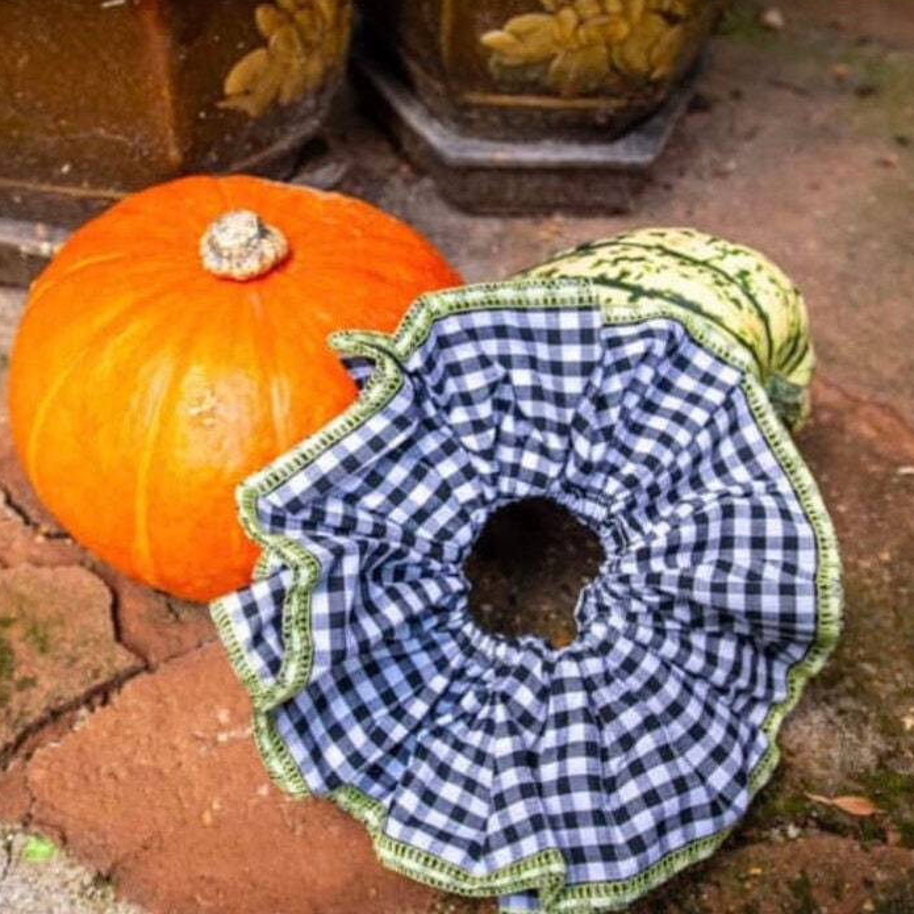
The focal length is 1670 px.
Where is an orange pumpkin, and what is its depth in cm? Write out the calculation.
Position in the image: (195, 360)
Opposite edges: (62, 522), (336, 195)
Apparent size = √((336 − 62)² + (522 − 195)²) = 427 px
Real size ≈ 13.5 cm
Distance from the camera = focal length × real size ÷ apparent size = 1670 × 13.5 ÷ 427 = 52.8 cm
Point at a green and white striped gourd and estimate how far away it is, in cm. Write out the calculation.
Position in the image: (709, 296)
Opposite edges: (589, 242), (813, 357)
Apparent size = √((813 − 589)² + (357 − 242)²) = 252 px
Real size ≈ 8.3 cm
Distance from the camera = focal length × real size ÷ apparent size = 1670 × 8.3 ÷ 252 = 55.0 cm
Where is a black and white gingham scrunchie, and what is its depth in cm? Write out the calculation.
Position in the image: (531, 708)
Opposite edges: (462, 892), (608, 303)
Apparent size = √((608 − 462)² + (892 − 303)²) = 607 px
Real size ≈ 17.3 cm
Distance from the camera = focal length × real size ÷ apparent size = 1670 × 17.3 ÷ 607 = 47.6 cm
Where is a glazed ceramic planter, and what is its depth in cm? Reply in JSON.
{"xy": [72, 33], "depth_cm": 56.7}
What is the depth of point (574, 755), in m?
0.47
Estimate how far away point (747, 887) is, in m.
0.49
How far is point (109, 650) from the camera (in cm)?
55.1
